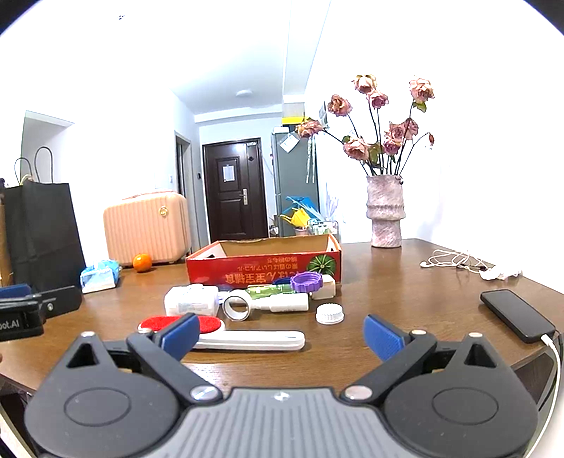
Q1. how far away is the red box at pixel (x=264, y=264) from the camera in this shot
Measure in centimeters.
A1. Around 53.7 centimeters.

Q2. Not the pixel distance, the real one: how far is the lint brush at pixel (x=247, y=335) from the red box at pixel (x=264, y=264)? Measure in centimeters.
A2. Around 22.8 centimeters.

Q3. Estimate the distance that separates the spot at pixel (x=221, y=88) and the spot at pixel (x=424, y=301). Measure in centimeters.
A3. Around 423.8 centimeters.

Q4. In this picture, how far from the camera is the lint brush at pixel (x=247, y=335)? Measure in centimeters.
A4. Around 32.4 centimeters.

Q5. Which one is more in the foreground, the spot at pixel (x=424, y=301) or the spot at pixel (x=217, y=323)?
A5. The spot at pixel (x=217, y=323).

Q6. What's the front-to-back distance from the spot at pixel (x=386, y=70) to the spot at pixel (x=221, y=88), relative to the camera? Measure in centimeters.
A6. Around 248.7 centimeters.

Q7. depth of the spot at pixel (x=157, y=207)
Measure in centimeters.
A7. Around 79.3 centimeters.

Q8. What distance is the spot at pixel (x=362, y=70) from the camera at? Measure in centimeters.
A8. Around 123.1 centimeters.

